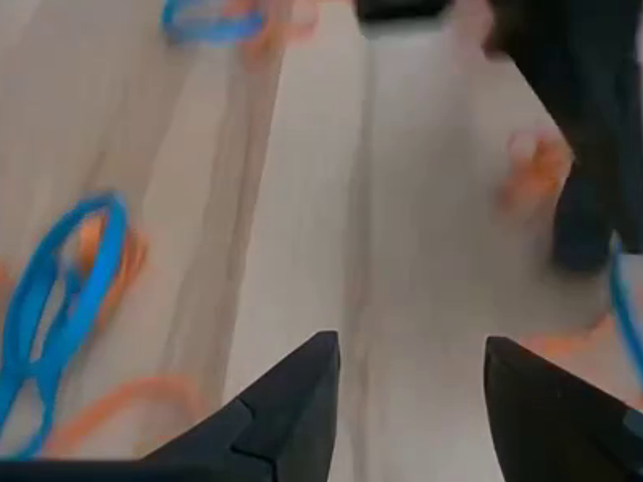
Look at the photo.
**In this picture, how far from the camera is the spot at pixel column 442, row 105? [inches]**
10.0

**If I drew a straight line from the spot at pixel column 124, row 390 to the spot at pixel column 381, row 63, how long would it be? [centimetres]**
19.8

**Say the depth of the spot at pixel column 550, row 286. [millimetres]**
191

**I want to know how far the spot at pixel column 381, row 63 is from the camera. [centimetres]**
27.5

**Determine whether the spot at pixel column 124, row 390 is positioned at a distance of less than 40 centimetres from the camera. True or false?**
True

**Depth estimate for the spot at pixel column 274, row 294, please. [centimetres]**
19.4

